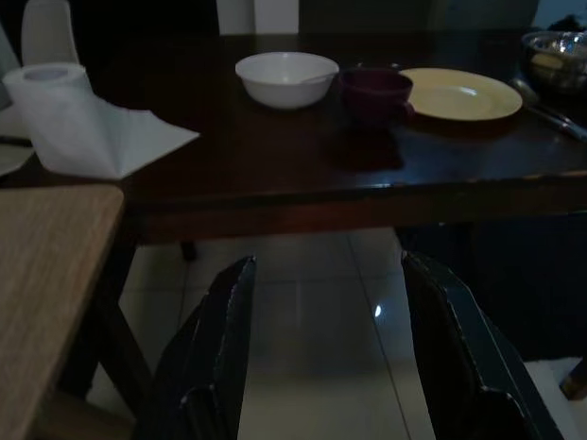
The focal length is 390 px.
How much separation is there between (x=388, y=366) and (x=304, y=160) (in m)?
0.69

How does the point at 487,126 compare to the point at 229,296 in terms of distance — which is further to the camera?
the point at 487,126

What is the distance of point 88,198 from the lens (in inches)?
13.82

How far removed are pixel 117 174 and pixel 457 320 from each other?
410 millimetres

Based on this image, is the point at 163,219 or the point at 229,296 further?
the point at 163,219

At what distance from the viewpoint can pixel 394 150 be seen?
0.46 metres

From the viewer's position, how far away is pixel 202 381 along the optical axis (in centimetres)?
6.5

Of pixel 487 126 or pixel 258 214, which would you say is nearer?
pixel 258 214

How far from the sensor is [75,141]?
395 mm

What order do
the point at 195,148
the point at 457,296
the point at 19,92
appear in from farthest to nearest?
the point at 195,148 > the point at 19,92 > the point at 457,296

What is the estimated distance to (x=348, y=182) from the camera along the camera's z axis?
411 mm

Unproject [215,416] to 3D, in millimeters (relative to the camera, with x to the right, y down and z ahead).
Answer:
(-13, 34, 67)

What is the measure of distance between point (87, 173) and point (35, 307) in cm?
19.5

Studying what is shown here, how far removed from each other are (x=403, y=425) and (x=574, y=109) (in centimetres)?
68.8

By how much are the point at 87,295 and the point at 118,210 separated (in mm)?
93

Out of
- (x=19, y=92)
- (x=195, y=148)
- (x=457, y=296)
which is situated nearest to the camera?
(x=457, y=296)

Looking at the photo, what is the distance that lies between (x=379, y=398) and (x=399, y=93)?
27.74 inches

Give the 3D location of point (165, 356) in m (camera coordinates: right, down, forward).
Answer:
(-0.024, 0.026, 0.074)

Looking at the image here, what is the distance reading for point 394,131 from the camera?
0.50 meters

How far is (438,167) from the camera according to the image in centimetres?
43.4

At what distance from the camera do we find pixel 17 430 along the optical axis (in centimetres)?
19.9

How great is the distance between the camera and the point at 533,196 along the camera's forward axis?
429mm

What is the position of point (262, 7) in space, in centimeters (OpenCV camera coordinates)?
(-9.2, -62.8, 113.2)
